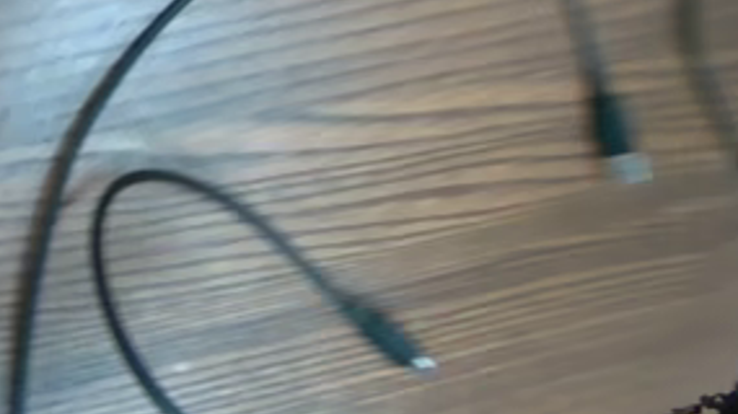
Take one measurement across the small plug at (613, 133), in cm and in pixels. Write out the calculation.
True size: about 4.6 cm
Edges: (595, 93), (636, 183)
Size in pixels = sqrt((636 - 595)^2 + (183 - 93)^2) = 99 px
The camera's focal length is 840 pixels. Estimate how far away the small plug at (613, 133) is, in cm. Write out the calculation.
Depth = focal length * true size / size in pixels = 840 * 4.6 / 99 = 39.0 cm
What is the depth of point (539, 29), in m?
0.351
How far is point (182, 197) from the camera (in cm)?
29.4
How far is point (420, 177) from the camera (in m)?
0.331
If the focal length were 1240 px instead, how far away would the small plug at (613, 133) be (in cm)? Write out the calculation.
Depth = focal length * true size / size in pixels = 1240 * 4.6 / 99 = 57.6 cm
